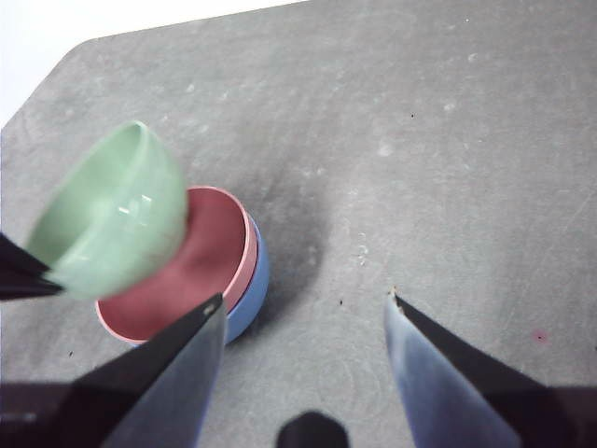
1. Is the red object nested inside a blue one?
Yes, the red object is nested inside a blue one.
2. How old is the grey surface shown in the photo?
Its age cannot be determined from the photo.
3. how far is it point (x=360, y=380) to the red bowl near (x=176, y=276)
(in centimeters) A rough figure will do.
About 21 cm.
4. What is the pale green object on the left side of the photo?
The pale green object appears to be a bowl.
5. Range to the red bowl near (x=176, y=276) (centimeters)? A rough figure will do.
About 42 cm.
